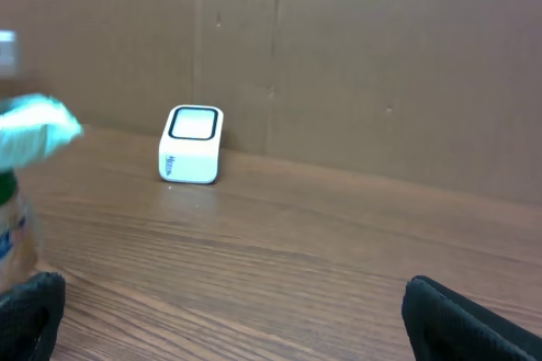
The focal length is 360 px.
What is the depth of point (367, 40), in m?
0.531
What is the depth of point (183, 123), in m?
0.567
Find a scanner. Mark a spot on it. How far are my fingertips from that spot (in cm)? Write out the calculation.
Where the fingertips would meet: pixel (234, 292), depth ≈ 9.5 cm
Scanner: pixel (191, 145), depth ≈ 52.8 cm
Forward = object depth − fingertip depth = 52.8 − 9.5 = 43.3 cm
Right of the fingertips ≈ -6.4 cm
Down from the fingertips ≈ -5.9 cm
Total distance = √(forward² + right² + down²) = √(43.3² + (-6.4)² + (-5.9)²) = 44.2 cm
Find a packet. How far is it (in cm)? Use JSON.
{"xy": [8, 142], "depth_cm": 20.1}
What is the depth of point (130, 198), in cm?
49.9
